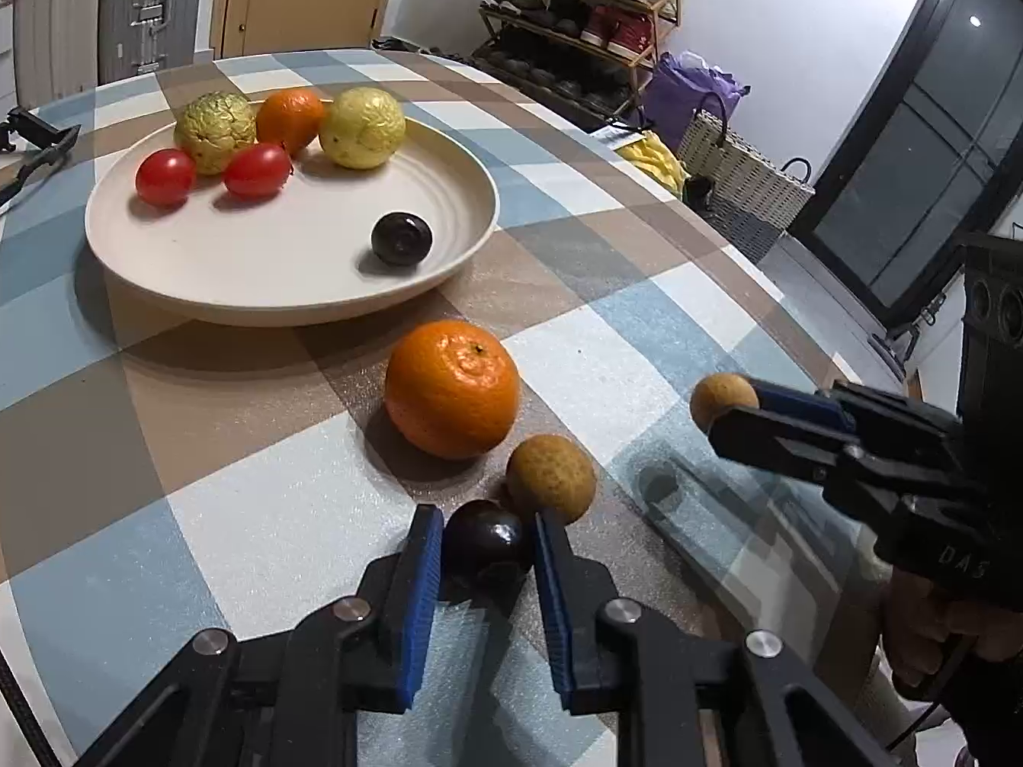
Suppose someone rolled the orange at (451, 397) directly at the small red tomato at (167, 173). Would it head toward the right or left of the photo? -> Left.
In OpenGL-style texture coordinates with v = 0 at the bottom of the image, which has the greater v, the orange at (451, 397) or the small red tomato at (167, 173)? -> The small red tomato.
Which way does the small red tomato at (167, 173) slide in the picture if it's pulled toward the orange at (451, 397), left or right? -> Right.
Pulling the cream plate at (290, 259) to centre it in the picture: is the leading edge its right or left side? -> Right.
